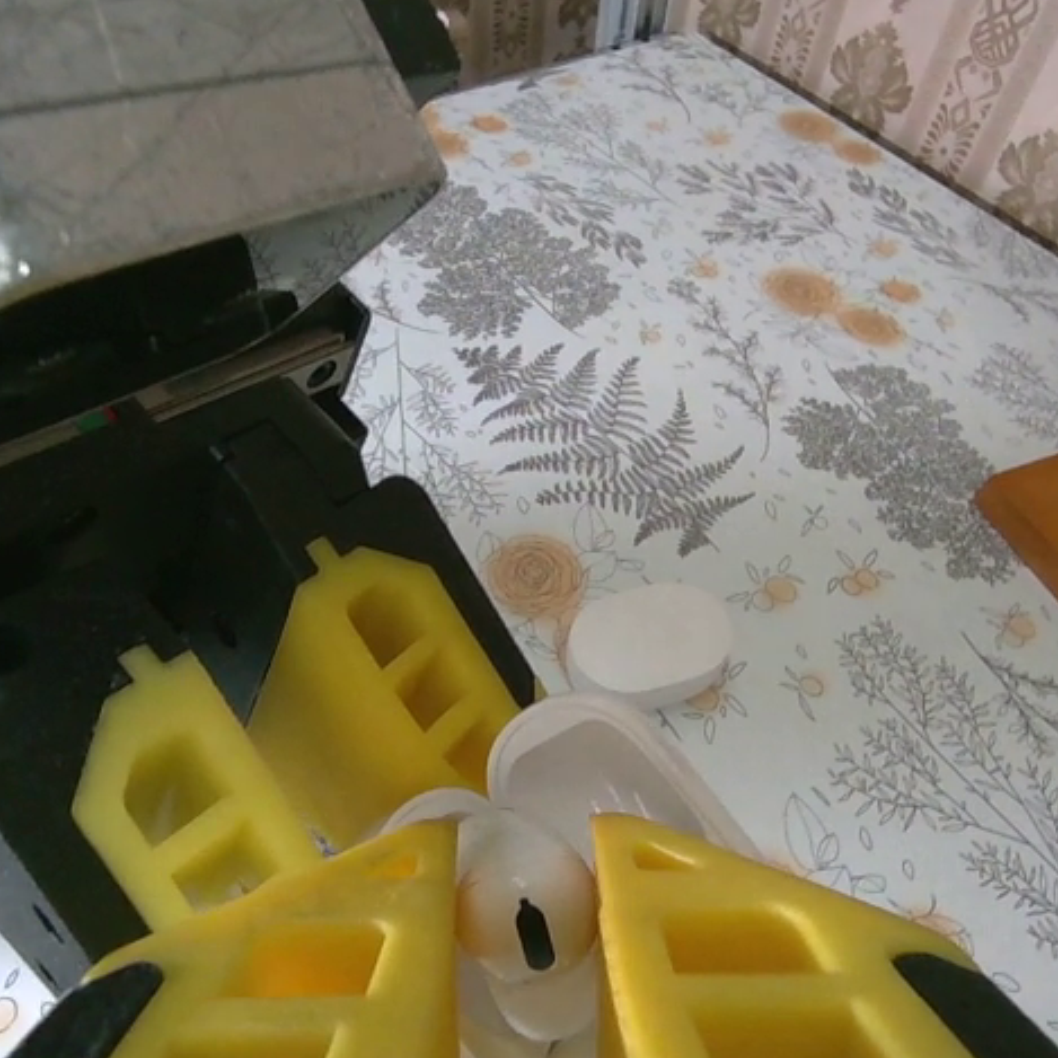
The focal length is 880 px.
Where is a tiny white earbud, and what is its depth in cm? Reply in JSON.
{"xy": [529, 889], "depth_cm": 8.4}
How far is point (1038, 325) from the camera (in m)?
0.464
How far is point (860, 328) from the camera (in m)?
0.456
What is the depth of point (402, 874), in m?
0.079
